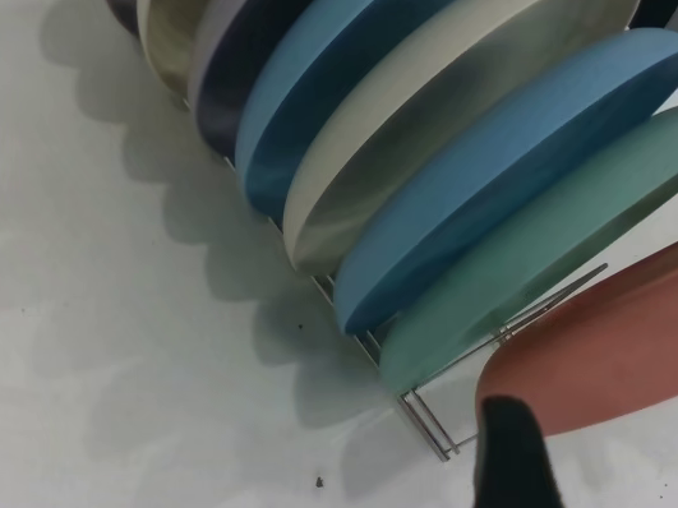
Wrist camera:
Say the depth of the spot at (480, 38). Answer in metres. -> 0.260 metres
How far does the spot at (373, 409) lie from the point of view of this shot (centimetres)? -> 39.7 centimetres
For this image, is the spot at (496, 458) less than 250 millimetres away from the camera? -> Yes
